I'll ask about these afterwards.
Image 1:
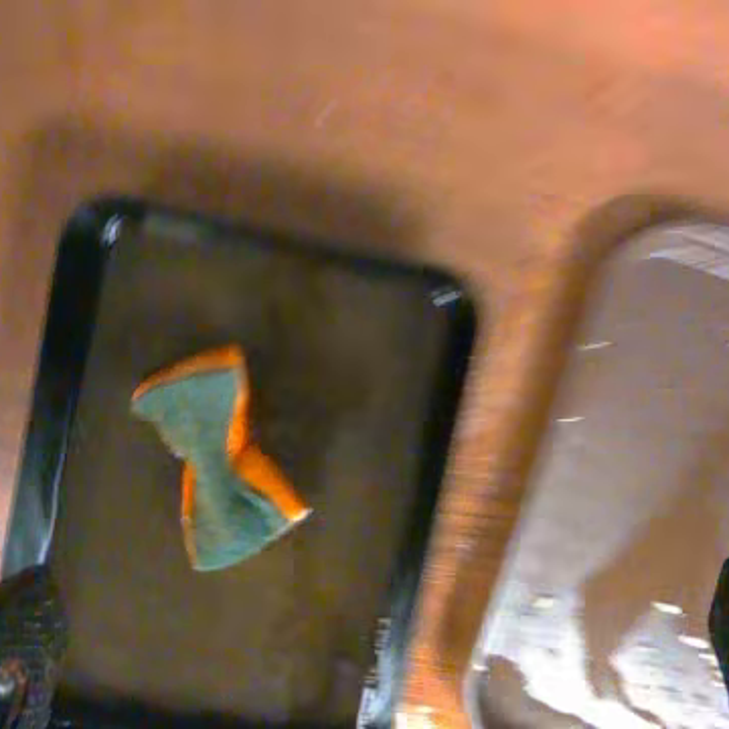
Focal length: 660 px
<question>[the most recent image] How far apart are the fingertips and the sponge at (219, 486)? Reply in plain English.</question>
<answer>The distance separating the sponge at (219, 486) from the fingertips is 22.1 cm.</answer>
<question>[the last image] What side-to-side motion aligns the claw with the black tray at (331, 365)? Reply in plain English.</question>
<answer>The side offset from the fingertips to the black tray at (331, 365) works out to 3.1 cm left.</answer>
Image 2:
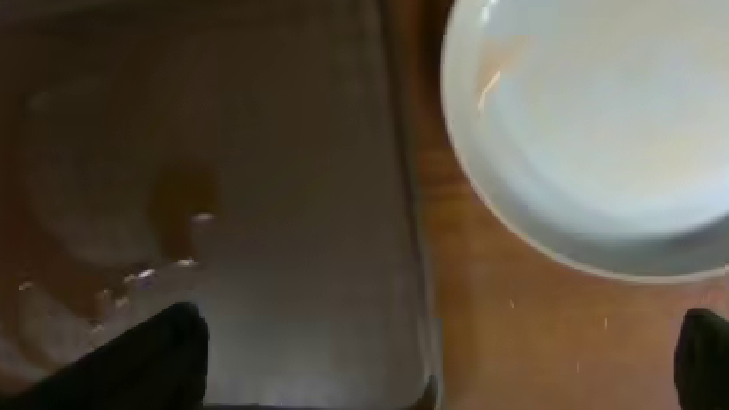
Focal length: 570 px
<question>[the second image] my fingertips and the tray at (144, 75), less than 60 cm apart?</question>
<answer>Yes</answer>
